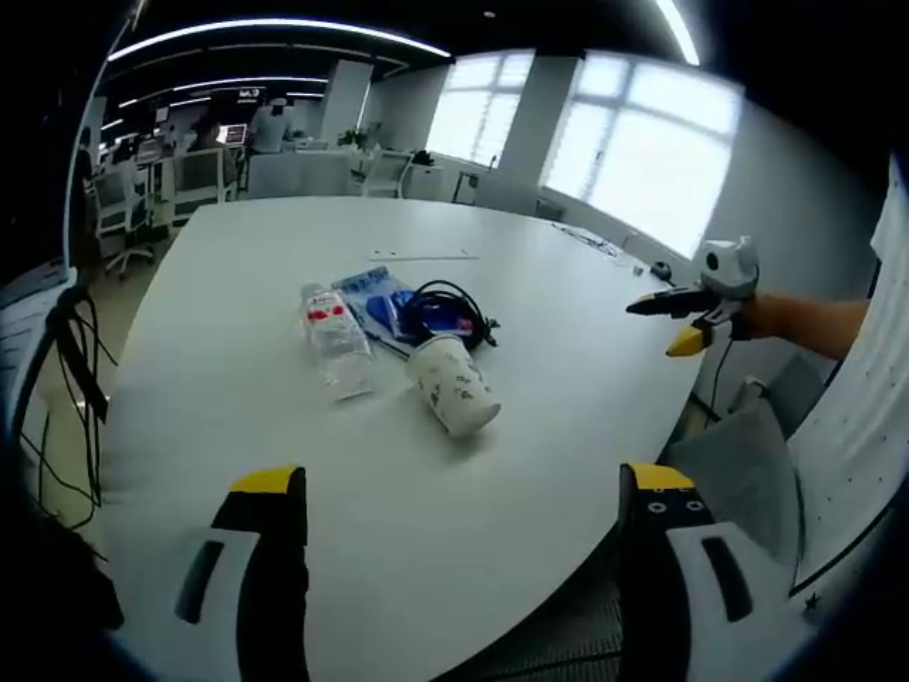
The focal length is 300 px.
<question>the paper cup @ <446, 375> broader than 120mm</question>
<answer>no</answer>
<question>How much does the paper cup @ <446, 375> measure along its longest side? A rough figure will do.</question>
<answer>about 93mm</answer>
